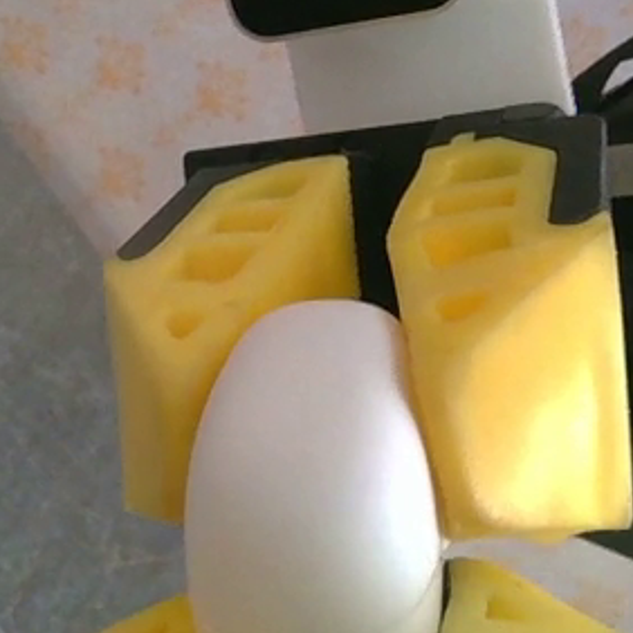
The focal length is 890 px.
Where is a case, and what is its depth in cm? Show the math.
Location: (308, 524)
Edges: (187, 567), (443, 567)
Size in the image = 443 - 187 = 256 px
Physical size ≈ 2.1 cm
Depth = focal length · physical size / size in the image = 890 · 2.1 / 256 = 7.3 cm
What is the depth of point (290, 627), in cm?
6.6
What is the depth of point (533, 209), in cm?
10.2
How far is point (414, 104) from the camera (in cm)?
16.4
